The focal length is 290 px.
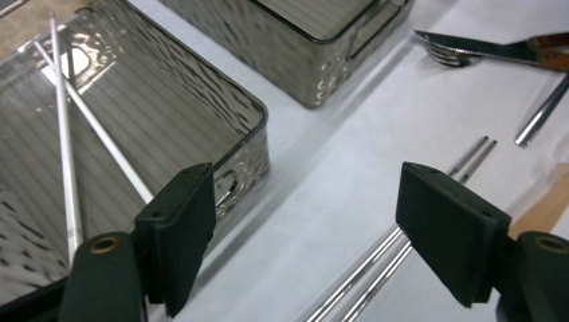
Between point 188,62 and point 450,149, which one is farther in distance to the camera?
point 450,149

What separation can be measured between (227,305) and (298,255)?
5.6 cm

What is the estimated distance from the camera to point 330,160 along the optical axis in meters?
0.23

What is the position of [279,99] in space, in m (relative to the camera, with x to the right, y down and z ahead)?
(-0.004, -0.052, 0.248)

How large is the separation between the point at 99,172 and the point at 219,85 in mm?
125

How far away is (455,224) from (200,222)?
69 millimetres

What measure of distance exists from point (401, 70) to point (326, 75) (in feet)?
0.30

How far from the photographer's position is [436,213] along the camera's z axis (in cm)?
8.0

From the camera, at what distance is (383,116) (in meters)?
0.24

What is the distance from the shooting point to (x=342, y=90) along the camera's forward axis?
251 mm

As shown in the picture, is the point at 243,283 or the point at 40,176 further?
the point at 40,176

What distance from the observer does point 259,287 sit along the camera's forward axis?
0.19 metres

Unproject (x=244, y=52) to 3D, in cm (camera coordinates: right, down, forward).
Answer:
(-3.4, -9.2, 24.7)

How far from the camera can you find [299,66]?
203mm

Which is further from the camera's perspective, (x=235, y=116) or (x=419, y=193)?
(x=235, y=116)

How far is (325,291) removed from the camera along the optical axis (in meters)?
0.19

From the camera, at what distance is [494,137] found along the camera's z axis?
0.23 metres
